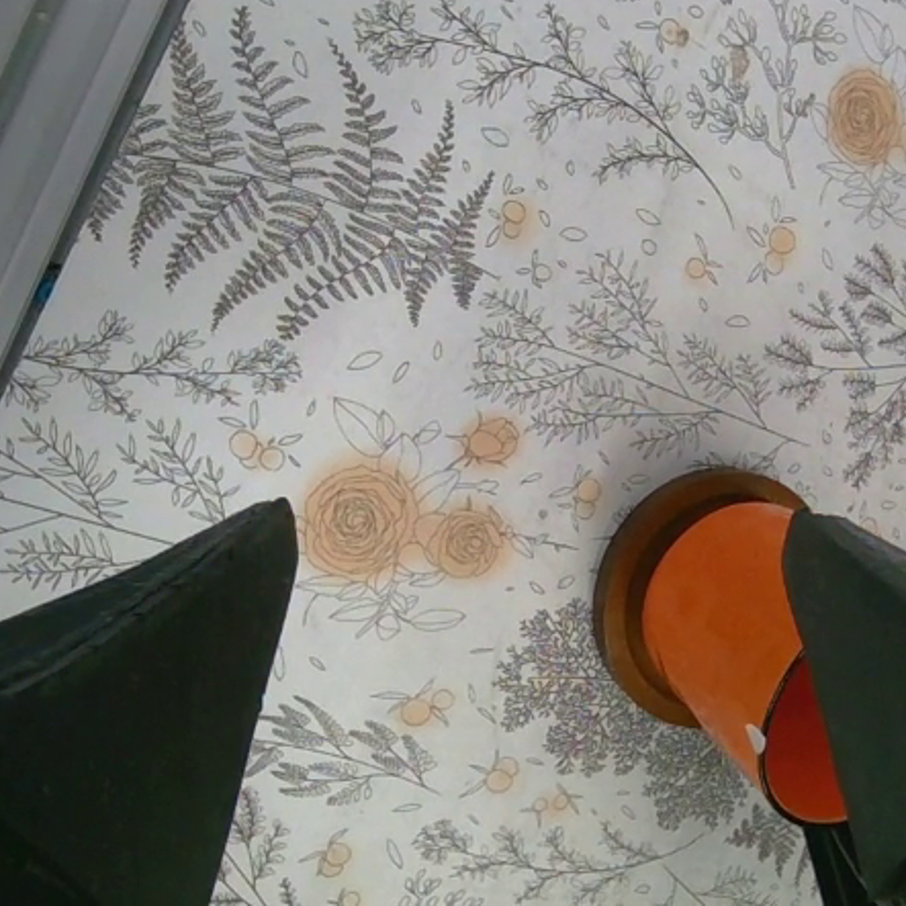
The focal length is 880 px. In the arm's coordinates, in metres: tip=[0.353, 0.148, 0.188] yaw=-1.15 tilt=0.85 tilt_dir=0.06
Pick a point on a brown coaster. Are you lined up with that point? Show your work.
Brown coaster: pixel (704, 491)
Spot straight below the gripper: (364, 434)
Gap right in the picture ≈ 0.135 m
Gap up in the picture ≈ -0.026 m
Picture right, in the arm's axes = (cos(yaw), sin(yaw)) = (cos(-1.15), sin(-1.15)) = (0.408, -0.913)
Picture up, in the arm's axes = (-sin(yaw), cos(yaw)) = (0.913, 0.408)
Move = gap right * picture right + gap up * picture up = 0.135 * (0.408, -0.913) + (-0.026) * (0.913, 0.408) = (0.031, -0.134) m
Target = tip + move = (0.353, 0.148) + (0.031, -0.134) = (0.384, 0.014) m
Distance to move = sqrt(0.031^2 + (-0.134)^2) = 0.138 m
Lined up (within 0.02 m)? 0.138 >= 0.02, so no
